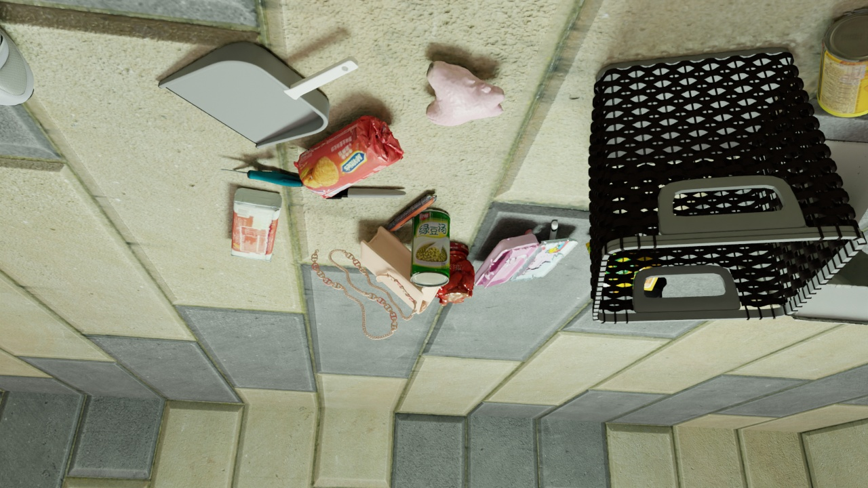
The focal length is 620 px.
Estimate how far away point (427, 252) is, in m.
1.030
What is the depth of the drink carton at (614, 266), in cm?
113.8
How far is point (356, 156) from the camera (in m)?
0.819
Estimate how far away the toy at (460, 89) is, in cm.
74.9
